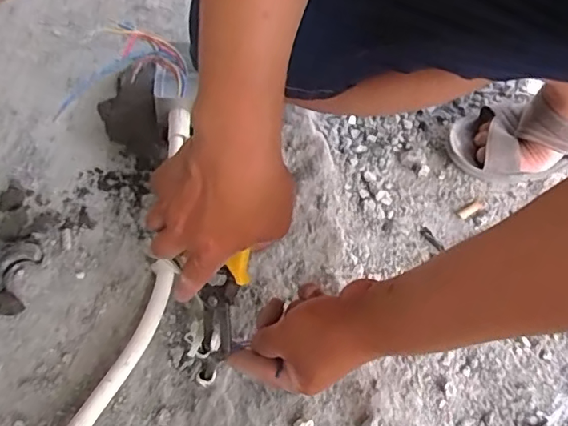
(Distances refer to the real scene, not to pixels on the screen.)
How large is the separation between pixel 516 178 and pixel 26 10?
778mm

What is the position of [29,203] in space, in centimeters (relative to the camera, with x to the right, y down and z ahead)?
(-28.1, -1.0, 57.2)

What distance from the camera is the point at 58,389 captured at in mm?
449

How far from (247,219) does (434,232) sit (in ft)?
0.962

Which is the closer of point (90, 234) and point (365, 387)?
point (365, 387)

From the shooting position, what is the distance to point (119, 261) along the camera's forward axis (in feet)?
1.722

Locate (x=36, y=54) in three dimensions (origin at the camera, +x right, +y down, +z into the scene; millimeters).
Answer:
(-355, -229, 740)

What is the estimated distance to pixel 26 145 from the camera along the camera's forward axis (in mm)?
631

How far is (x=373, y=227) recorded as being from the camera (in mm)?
553

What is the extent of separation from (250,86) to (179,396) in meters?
0.283

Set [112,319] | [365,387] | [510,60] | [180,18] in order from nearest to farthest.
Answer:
1. [510,60]
2. [365,387]
3. [112,319]
4. [180,18]

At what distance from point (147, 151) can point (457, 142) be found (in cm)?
37.7

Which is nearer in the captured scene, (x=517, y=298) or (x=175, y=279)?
(x=517, y=298)

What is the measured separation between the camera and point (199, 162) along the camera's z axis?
1.061 feet

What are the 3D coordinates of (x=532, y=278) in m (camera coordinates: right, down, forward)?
(0.128, 0.033, 0.248)

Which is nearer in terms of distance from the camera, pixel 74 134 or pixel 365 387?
pixel 365 387

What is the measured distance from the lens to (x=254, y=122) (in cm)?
30.8

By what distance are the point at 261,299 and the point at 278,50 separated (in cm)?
26.1

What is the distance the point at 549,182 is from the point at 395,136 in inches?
7.69

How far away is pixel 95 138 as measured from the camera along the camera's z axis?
0.633 metres

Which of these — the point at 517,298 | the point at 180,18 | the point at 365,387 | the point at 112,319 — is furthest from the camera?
the point at 180,18

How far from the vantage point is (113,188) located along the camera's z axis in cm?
58.6

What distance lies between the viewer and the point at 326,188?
57.1 centimetres
